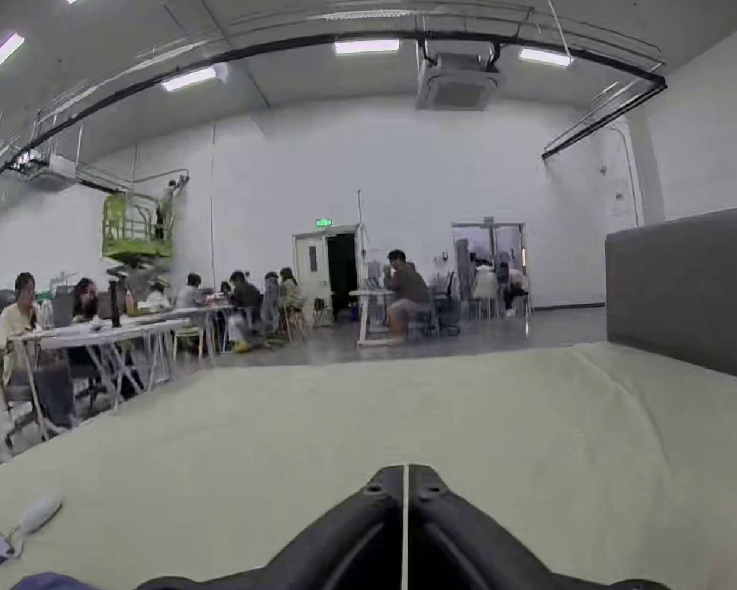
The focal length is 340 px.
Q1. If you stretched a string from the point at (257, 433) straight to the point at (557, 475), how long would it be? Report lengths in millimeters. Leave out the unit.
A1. 638

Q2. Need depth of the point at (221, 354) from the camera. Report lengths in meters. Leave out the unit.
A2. 4.718

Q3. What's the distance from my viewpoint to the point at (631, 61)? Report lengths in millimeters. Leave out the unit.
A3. 3885

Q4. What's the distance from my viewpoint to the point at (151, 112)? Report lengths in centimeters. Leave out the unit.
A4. 615.5

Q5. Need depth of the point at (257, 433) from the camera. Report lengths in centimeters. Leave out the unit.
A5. 72.2

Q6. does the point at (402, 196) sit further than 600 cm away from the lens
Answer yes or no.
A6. yes

